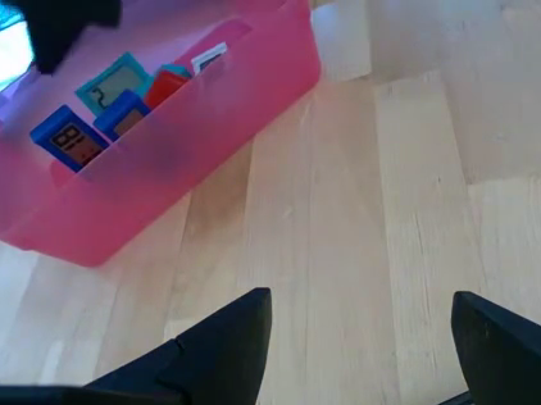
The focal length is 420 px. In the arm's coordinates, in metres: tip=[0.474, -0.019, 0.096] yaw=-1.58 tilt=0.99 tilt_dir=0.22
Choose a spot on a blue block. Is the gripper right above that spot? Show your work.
Blue block: at (68, 139)
Spot straight below the gripper: (417, 393)
Error right in the picture ≈ -0.227 m
Error up in the picture ≈ 0.190 m
Picture right, in the arm's axes = (cos(yaw), sin(yaw)) = (cos(-1.58), sin(-1.58)) = (-0.009, -1.000)
Picture up, in the arm's axes = (-sin(yaw), cos(yaw)) = (1.000, -0.009)
Move = error right × picture right + error up × picture up = -0.227 × (-0.009, -1.000) + 0.190 × (1.000, -0.009) = (0.192, 0.225) m
Goal = tip + move = (0.474, -0.019) + (0.192, 0.225) = (0.666, 0.206) m
Length of the move = √(0.192² + 0.225²) = 0.296 m
Lined up (within 0.02 m)? 0.296 ≥ 0.02, so no
